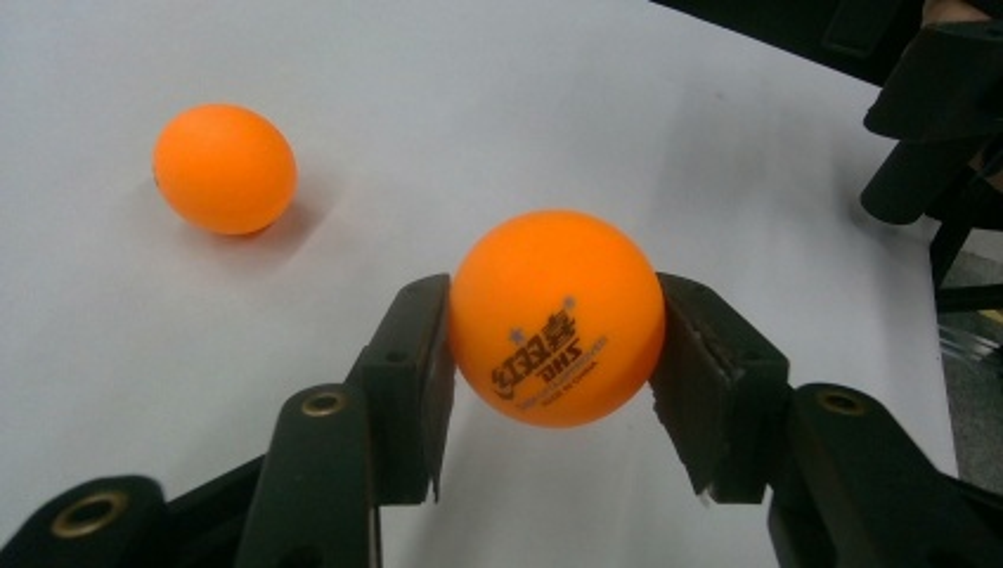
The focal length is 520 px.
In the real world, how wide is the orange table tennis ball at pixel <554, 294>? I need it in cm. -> About 3.2 cm, judging by the image.
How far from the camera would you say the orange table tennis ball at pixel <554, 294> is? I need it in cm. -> Roughly 6.9 cm.
